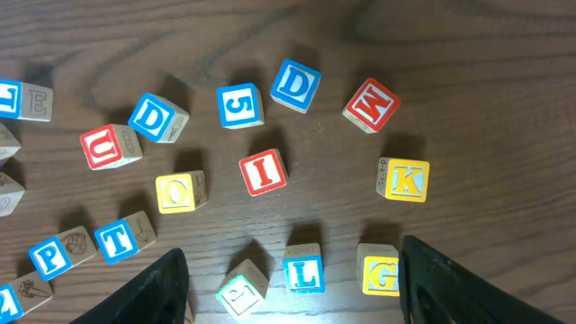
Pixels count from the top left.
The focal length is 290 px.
**Question:** If the left and right halves of the photo were swapped, would the yellow cube at (x=402, y=174) end up in the right half?
**Answer:** no

**Question:** Between the claim that the yellow cube at (x=402, y=174) is further left than the red-faced cube at (x=263, y=169) and the claim that the red-faced cube at (x=263, y=169) is further left than the yellow cube at (x=402, y=174), which is mistaken, the second claim or the first claim?
**Answer:** the first claim

